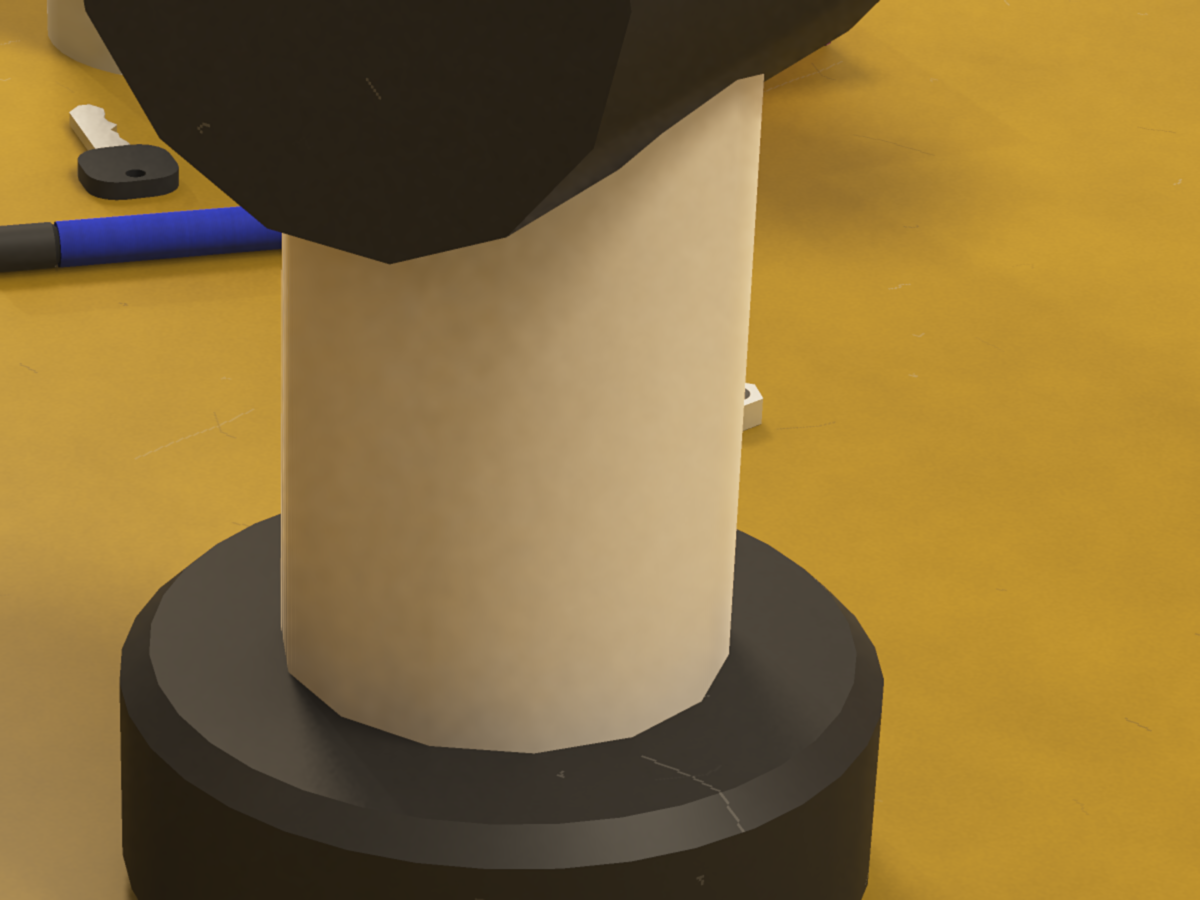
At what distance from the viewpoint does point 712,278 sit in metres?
0.49

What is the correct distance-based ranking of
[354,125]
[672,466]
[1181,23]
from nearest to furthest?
[354,125]
[672,466]
[1181,23]

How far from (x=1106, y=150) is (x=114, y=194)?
0.20 m

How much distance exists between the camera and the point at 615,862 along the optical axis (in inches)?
19.27

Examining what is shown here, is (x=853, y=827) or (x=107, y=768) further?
(x=107, y=768)

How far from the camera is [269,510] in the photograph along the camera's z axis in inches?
25.16

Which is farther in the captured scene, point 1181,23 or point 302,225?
point 1181,23

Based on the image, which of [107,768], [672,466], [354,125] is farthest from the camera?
[107,768]

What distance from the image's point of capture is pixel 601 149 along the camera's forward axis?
0.45m

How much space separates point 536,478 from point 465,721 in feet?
0.12

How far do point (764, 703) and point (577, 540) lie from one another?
42mm

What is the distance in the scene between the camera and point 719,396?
499mm

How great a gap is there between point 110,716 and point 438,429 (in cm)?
11.4

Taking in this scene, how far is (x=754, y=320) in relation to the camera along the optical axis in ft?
2.34

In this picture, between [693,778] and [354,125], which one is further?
[693,778]

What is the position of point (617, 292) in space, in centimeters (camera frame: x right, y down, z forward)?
(0.2, -1.9, 48.0)

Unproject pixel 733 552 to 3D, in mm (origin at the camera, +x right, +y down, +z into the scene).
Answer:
(18, 14, 522)

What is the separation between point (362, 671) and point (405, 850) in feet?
0.09

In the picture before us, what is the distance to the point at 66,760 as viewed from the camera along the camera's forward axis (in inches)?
22.29

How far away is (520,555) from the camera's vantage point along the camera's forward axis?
492 millimetres

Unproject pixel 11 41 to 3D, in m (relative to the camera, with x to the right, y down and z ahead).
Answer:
(-0.124, -0.086, 0.827)

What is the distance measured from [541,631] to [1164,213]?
0.991 ft

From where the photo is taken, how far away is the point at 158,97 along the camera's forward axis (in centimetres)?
47.2
